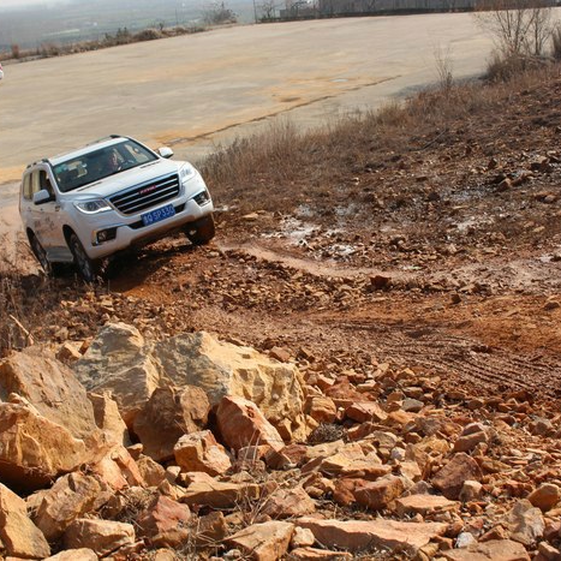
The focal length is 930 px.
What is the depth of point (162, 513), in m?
4.660
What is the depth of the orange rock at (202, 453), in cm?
558.6
